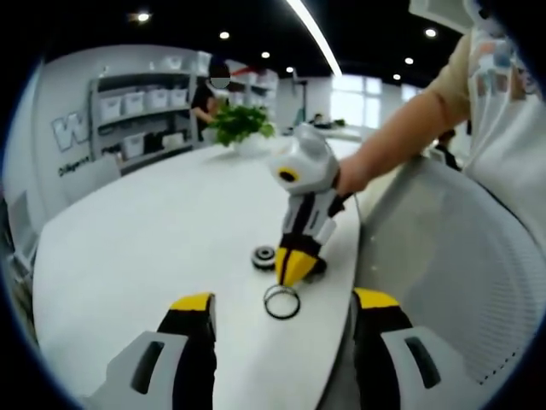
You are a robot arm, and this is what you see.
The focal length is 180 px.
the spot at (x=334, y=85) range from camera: 3.803m.
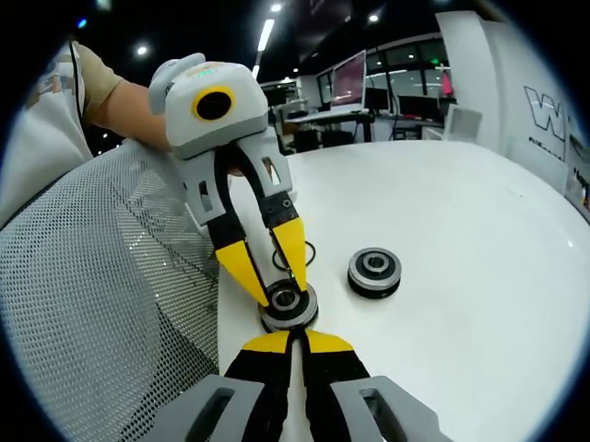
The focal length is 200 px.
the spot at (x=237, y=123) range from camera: 0.105m.
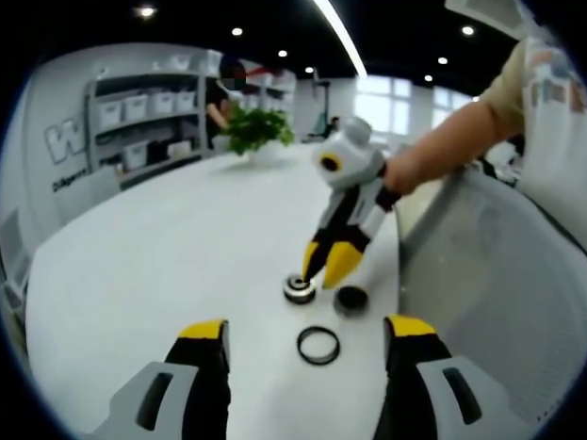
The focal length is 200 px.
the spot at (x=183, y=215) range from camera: 0.472m.
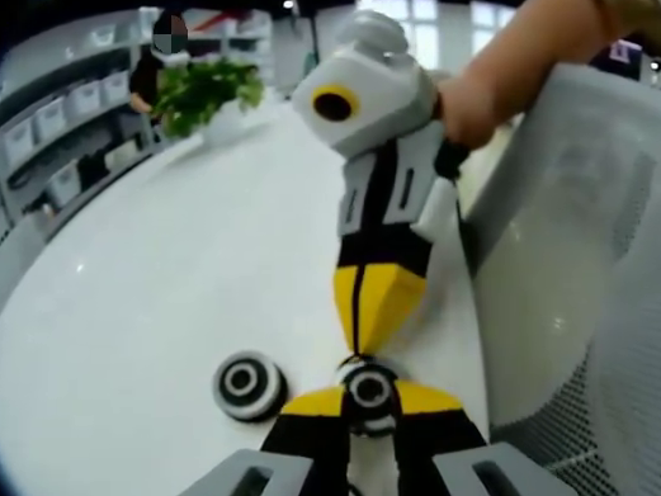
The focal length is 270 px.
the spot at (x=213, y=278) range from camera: 0.238m.
